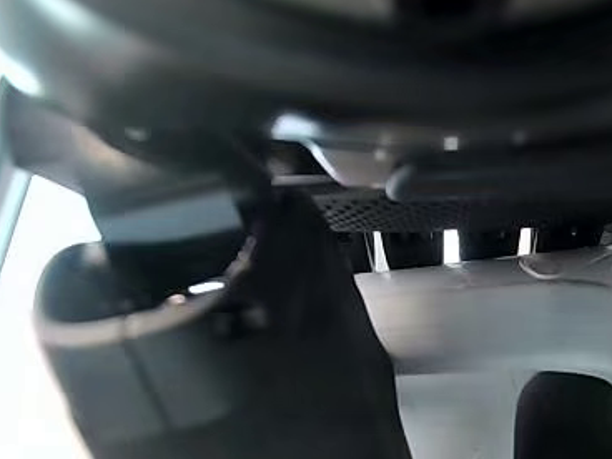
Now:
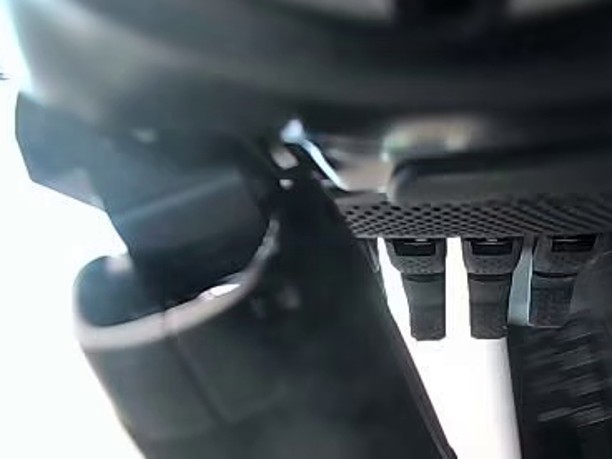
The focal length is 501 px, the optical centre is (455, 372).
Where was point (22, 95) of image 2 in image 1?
on the gripper
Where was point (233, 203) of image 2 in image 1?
on the gripper
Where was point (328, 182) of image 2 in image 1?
on the gripper
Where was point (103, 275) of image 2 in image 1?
on the gripper
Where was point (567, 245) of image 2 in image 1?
on the gripper
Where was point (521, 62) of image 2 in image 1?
on the gripper
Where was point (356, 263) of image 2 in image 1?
on the gripper
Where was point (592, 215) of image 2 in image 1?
on the gripper
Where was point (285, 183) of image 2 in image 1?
on the gripper
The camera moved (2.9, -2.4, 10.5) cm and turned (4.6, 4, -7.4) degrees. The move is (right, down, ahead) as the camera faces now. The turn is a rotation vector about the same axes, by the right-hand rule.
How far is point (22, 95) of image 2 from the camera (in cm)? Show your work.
In image 1: it moves with the camera, so can't triangulate
Estimated depth ~ 4.7 cm
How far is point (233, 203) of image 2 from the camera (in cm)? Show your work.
In image 1: it moves with the camera, so can't triangulate
Estimated depth ~ 5.1 cm
